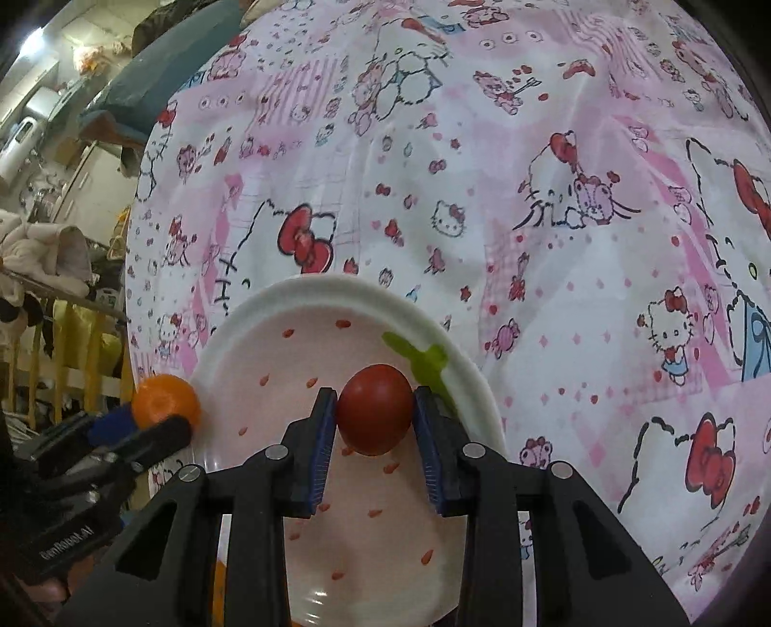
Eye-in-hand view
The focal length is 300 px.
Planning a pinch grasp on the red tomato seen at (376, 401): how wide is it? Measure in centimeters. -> 3.0 centimeters
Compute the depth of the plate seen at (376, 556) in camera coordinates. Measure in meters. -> 0.117 meters
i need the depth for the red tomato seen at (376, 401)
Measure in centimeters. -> 10.7 centimeters
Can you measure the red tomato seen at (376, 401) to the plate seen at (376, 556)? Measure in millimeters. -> 91 millimeters
